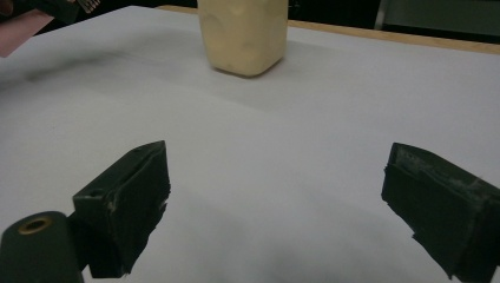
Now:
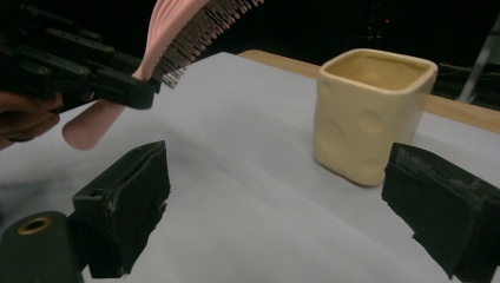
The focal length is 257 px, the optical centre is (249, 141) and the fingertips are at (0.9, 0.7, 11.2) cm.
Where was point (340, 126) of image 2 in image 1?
[217, 17]
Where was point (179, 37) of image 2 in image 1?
out of view
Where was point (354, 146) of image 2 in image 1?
[231, 35]
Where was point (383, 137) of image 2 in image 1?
[248, 14]
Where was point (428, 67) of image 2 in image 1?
out of view
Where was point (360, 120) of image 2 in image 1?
[230, 5]
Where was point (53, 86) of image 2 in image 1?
out of view
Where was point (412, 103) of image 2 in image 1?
out of view
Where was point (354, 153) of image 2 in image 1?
[233, 42]
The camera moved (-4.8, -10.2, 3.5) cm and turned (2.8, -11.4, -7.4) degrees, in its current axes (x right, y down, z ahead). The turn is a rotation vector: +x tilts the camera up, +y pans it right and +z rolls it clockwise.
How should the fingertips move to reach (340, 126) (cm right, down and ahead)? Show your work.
Match in image 1: (217, 17)
Lens distortion: small
With the camera's turn undone = (217, 17) rotated by (-2.8, 11.4, 7.4) degrees = (283, 32)
Disparity in y = 32 - 126 = -94 px
Pixels from centre = 32 - 141 = -109 px
Depth = (focal length × move down - pixels from centre × move ahead) / disparity = (257 × (-10.2) - (-109) × 3.5) / (-94) = (-2621.4 - (-381.5)) / (-94) = -2239.9 / (-94) = 23.8 cm
Right of the camera = (x - centre x) × depth / focal length = (340 - 249) × 23.8 / 257 = 8.4 cm
Down from the camera = (y - centre y) × depth / focal length = (126 - 141) × 23.8 / 257 = -1.4 cm
Offset = (right, down, depth) - fingertips = (8.4, -1.4, 23.8) - (0.9, 0.7, 11.2) = (7.5, -2.1, 12.6) cm
Between the fingers? no
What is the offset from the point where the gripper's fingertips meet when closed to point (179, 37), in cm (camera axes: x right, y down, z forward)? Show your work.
Match in image 1: out of view, so can't triangulate
Estimated depth ≈ 18.1 cm
Right of the camera = (x - centre x) × depth / focal length = (179 - 249) × 18.1 / 257 = -4.9 cm
Down from the camera = (y - centre y) × depth / focal length = (37 - 141) × 18.1 / 257 = -7.3 cm
Offset = (right, down, depth) - fingertips = (-4.9, -7.3, 18.1) - (0.9, 0.7, 11.2) = (-5.8, -8.0, 6.9) cm
Between the fingers? no
